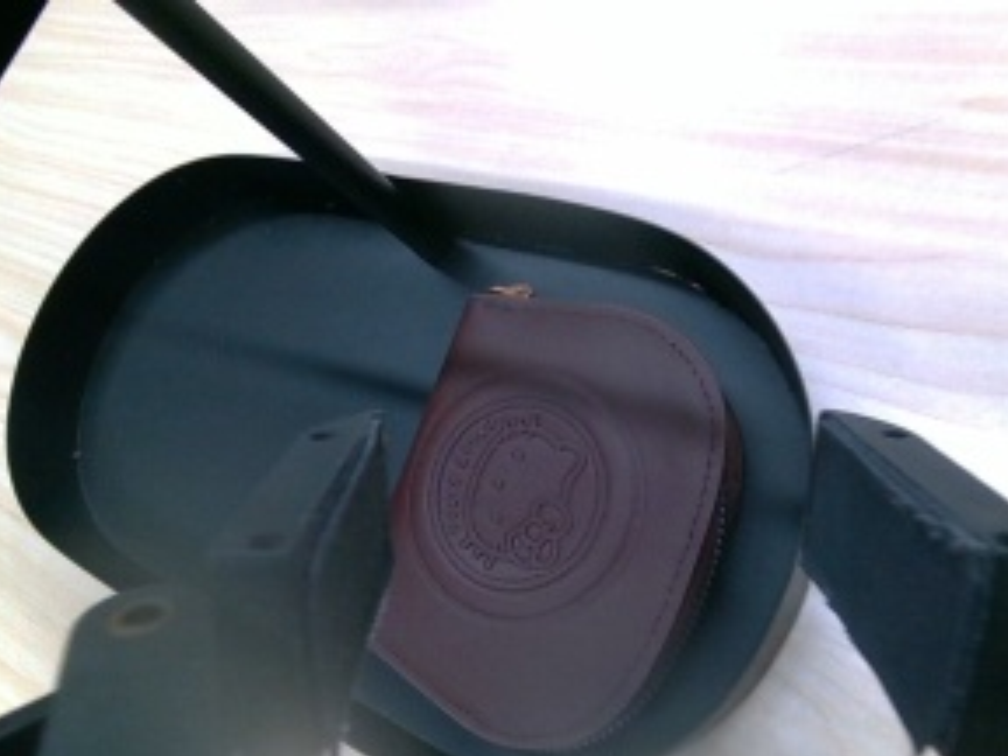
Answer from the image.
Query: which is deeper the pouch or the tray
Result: tray
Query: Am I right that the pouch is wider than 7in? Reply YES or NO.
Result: NO
